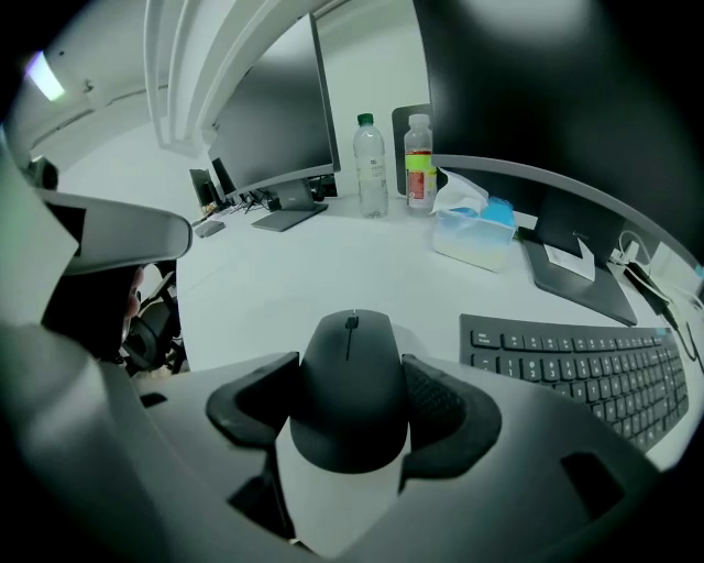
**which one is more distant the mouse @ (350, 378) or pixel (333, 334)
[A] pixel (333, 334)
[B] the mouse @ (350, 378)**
[A]

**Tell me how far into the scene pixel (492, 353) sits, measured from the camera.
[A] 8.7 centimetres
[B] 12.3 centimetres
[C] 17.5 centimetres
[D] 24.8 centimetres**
[A]

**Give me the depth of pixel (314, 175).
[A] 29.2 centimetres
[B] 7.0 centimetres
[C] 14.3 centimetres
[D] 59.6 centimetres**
[A]

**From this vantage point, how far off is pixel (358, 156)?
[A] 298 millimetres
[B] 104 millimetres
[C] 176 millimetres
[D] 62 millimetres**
[A]

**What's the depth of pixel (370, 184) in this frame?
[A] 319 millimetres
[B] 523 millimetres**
[A]

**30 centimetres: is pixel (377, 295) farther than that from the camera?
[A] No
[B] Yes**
[A]

